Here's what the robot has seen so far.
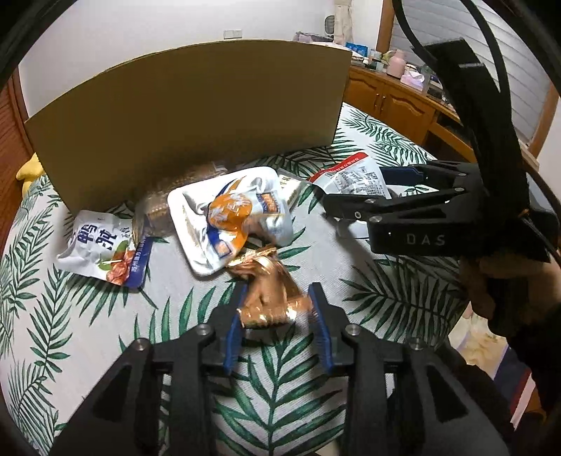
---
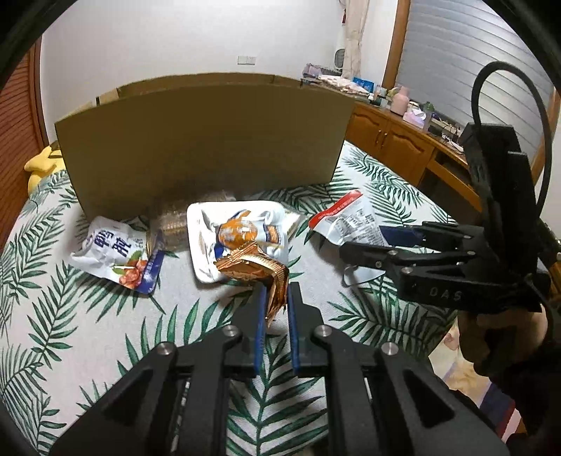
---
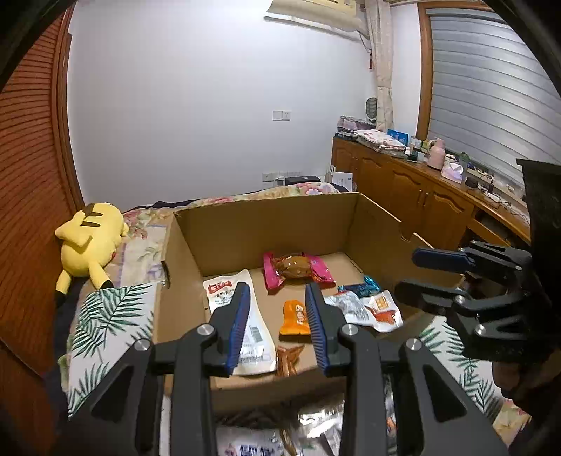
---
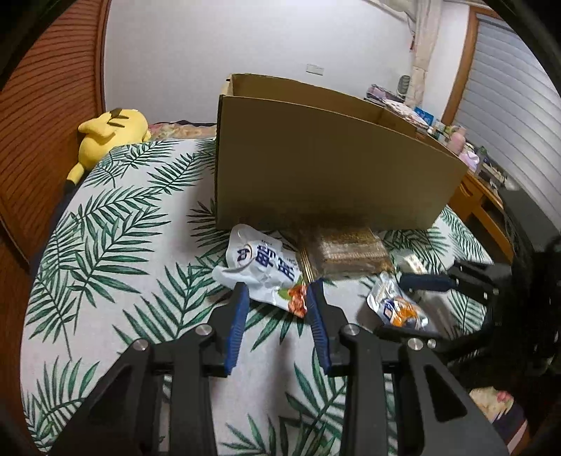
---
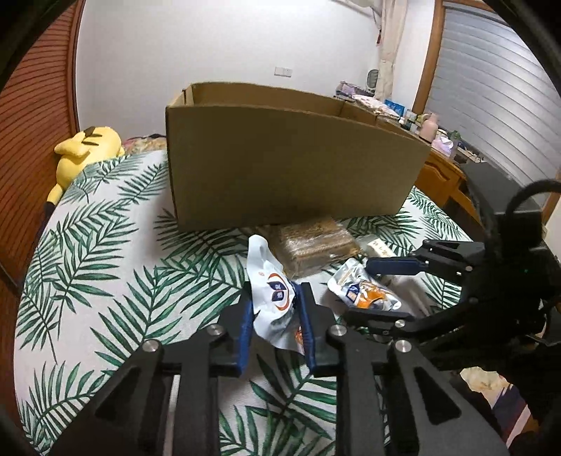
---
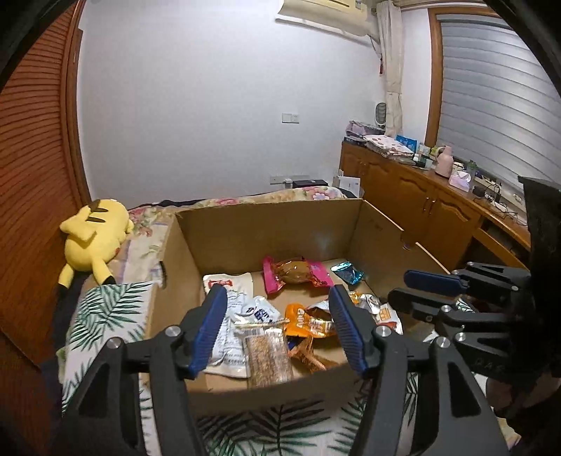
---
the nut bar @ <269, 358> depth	20.4 cm.
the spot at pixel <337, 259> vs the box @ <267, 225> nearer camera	The box @ <267, 225>.
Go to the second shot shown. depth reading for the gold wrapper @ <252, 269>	13.0 cm.
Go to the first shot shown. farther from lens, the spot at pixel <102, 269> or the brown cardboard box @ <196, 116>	The brown cardboard box @ <196, 116>.
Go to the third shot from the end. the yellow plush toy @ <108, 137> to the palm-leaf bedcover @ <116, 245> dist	69.4 cm.
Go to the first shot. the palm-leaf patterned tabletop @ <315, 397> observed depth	8.9 cm.
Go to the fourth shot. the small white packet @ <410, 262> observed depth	20.2 cm.
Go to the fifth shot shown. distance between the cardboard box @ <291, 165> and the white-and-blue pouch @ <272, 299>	12.2 cm.
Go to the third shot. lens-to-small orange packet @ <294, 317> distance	27.3 cm.
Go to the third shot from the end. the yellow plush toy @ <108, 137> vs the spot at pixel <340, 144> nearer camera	The spot at pixel <340, 144>.
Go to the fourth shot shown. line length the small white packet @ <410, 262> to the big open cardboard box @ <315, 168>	14.4 cm.
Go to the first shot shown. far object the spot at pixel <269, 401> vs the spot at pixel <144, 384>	The spot at pixel <269, 401>.
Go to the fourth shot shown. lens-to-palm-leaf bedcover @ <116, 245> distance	16.1 cm.
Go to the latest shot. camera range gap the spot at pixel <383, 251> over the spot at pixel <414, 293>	17.5 cm.
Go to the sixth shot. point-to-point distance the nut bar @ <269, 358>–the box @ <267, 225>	18.9 cm.
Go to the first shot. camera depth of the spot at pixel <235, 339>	8.2 cm.
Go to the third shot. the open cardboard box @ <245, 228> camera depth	31.9 cm.
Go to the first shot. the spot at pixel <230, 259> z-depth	13.5 cm.
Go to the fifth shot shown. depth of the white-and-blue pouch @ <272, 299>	10.4 cm.
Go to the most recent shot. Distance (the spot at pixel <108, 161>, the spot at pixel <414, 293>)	213.5 cm.
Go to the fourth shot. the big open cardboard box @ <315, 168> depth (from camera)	16.6 cm.
